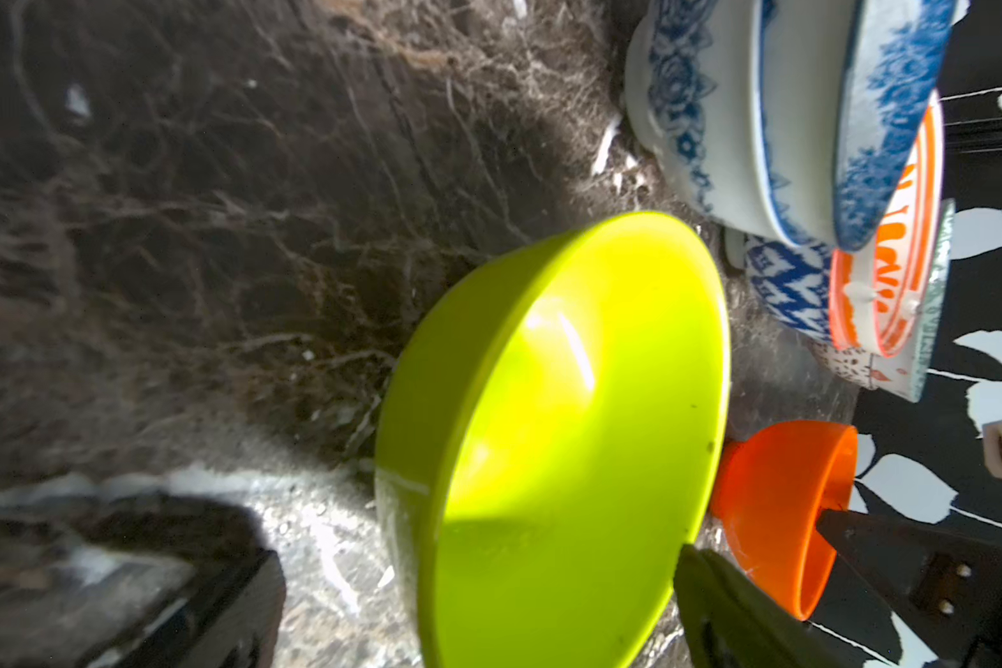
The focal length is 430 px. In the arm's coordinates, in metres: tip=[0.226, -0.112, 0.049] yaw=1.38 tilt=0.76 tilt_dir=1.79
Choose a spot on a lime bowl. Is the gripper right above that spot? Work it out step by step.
Lime bowl: pixel (555, 404)
Going straight down, the gripper lands at: (394, 495)
Error right in the image ~ 0.055 m
Error up in the image ~ 0.015 m
Image right, in the arm's axes = (cos(yaw), sin(yaw)) = (cos(1.38), sin(1.38)) = (0.190, 0.982)
Image up, in the arm's axes = (-sin(yaw), cos(yaw)) = (-0.982, 0.190)
Move = error right * image right + error up * image up = 0.055 * (0.190, 0.982) + 0.015 * (-0.982, 0.190) = (-0.004, 0.057) m
Target = tip + move = (0.226, -0.112) + (-0.004, 0.057) = (0.222, -0.055) m
Distance to move = sqrt((-0.004)**2 + 0.057**2) = 0.057 m
Lined up (within 0.02 m)? 0.057 >= 0.02, so no
